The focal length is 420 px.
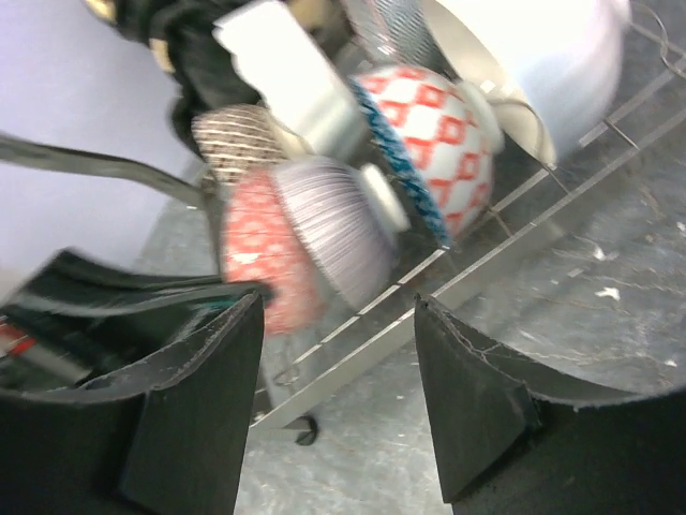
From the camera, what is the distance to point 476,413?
0.083m

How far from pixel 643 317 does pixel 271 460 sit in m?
0.302

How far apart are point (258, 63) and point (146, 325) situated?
187 millimetres

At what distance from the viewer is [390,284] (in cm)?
34.3

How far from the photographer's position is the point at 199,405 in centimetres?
8.3

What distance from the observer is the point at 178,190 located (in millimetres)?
443

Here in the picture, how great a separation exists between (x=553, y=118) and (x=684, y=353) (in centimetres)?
14.0

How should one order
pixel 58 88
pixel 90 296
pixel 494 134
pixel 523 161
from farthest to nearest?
pixel 58 88 > pixel 523 161 > pixel 494 134 > pixel 90 296

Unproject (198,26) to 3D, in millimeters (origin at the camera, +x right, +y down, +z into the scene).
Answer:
(-167, -270, 481)

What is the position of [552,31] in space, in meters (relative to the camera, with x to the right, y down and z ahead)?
(0.094, -0.102, 0.186)

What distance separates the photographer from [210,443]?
0.295 feet

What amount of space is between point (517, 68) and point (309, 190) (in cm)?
11.9

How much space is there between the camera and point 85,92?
0.604 meters

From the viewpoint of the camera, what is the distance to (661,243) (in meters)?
0.236

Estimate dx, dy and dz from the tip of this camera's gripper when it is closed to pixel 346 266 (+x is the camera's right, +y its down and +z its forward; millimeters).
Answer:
(4, -13, 86)

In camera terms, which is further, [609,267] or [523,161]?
[523,161]

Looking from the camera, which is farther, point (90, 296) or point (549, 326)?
point (549, 326)

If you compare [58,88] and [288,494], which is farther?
[58,88]

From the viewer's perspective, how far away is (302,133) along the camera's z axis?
29.3 centimetres

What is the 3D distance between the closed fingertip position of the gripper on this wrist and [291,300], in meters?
0.091

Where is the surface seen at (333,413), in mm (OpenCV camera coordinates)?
(-7, 126, 340)

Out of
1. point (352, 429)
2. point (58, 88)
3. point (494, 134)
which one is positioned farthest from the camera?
point (58, 88)

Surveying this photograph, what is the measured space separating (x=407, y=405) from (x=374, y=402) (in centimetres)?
2.9

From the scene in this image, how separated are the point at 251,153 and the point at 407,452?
25.1 cm

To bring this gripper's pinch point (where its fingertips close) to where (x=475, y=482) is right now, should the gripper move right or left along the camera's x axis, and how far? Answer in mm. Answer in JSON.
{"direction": "right", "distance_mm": 29}

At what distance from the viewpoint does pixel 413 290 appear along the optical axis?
1.080 ft

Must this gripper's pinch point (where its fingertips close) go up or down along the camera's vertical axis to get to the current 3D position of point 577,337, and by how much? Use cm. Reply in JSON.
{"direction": "down", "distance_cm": 3.0}
